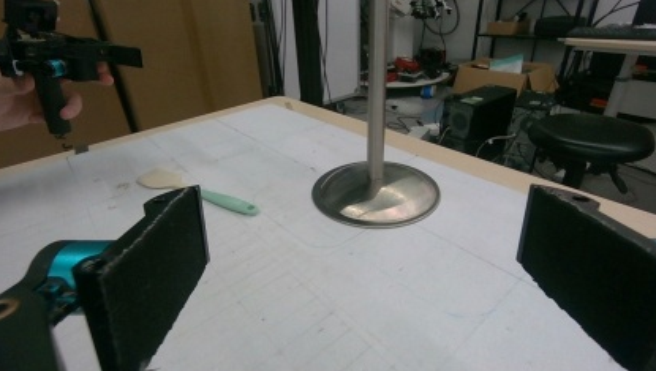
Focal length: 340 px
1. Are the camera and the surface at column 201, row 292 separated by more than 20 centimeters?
yes
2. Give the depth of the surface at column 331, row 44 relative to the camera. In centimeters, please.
I'd estimate 253.8 centimeters.
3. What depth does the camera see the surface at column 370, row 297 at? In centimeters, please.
26.6 centimeters or so.
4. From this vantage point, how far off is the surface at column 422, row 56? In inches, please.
Looks like 119.1 inches.
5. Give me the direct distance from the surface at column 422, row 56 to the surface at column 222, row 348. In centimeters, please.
About 319.2 centimeters.
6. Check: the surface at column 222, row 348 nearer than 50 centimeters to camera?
yes
